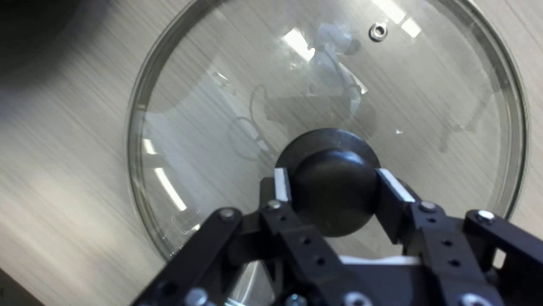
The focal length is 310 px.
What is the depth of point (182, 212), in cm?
21.9
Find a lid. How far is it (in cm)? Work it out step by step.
Pixel: (391, 70)
Edge pixels: (128, 135), (521, 88)
Span in pixels = sqrt((521 - 128)**2 + (135 - 88)**2) = 396 px
Actual span ~ 24.9 cm
Distance from the camera = focal length * actual span / span in pixels = 310 * 24.9 / 396 = 19.5 cm
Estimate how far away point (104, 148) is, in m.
0.211
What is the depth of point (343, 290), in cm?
7.5
